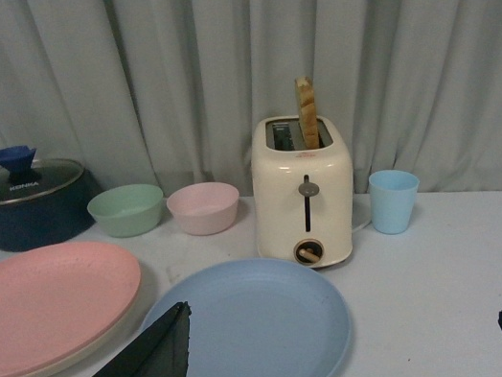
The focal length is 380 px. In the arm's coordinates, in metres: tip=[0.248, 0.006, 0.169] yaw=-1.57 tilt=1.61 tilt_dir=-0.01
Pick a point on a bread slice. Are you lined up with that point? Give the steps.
Bread slice: pixel (304, 89)
Going straight down, the gripper lands: below the image
Error right in the image ≈ -0.002 m
Error up in the image ≈ 0.440 m
Image right, in the arm's axes = (cos(yaw), sin(yaw)) = (cos(-1.57), sin(-1.57)) = (0.001, -1.000)
Image up, in the arm's axes = (-sin(yaw), cos(yaw)) = (1.000, 0.001)
Move = error right × image right + error up × image up = -0.002 × (0.001, -1.000) + 0.440 × (1.000, 0.001) = (0.440, 0.002) m
New position = tip + move = (0.248, 0.006) + (0.440, 0.002) = (0.688, 0.008) m
Distance to move = √(0.440² + 0.002²) = 0.440 m
Lined up (within 0.02 m)? 0.440 ≥ 0.02, so no
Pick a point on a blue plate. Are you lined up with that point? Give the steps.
Blue plate: pixel (270, 321)
Going straight down, the gripper lands: below the image
Error right in the image ≈ -0.048 m
Error up in the image ≈ 0.260 m
Image right, in the arm's axes = (cos(yaw), sin(yaw)) = (cos(-1.57), sin(-1.57)) = (0.001, -1.000)
Image up, in the arm's axes = (-sin(yaw), cos(yaw)) = (1.000, 0.001)
Move = error right × image right + error up × image up = -0.048 × (0.001, -1.000) + 0.260 × (1.000, 0.001) = (0.260, 0.048) m
New position = tip + move = (0.248, 0.006) + (0.260, 0.048) = (0.508, 0.054) m
Distance to move = √(0.260² + 0.048²) = 0.264 m
Lined up (within 0.02 m)? 0.264 ≥ 0.02, so no
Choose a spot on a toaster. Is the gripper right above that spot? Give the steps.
Toaster: pixel (302, 185)
Going straight down, the gripper lands: below the image
Error right in the image ≈ -0.007 m
Error up in the image ≈ 0.336 m
Image right, in the arm's axes = (cos(yaw), sin(yaw)) = (cos(-1.57), sin(-1.57)) = (0.001, -1.000)
Image up, in the arm's axes = (-sin(yaw), cos(yaw)) = (1.000, 0.001)
Move = error right × image right + error up × image up = -0.007 × (0.001, -1.000) + 0.336 × (1.000, 0.001) = (0.336, 0.007) m
New position = tip + move = (0.248, 0.006) + (0.336, 0.007) = (0.584, 0.013) m
Distance to move = √(0.336² + 0.007²) = 0.336 m
Lined up (within 0.02 m)? 0.336 ≥ 0.02, so no
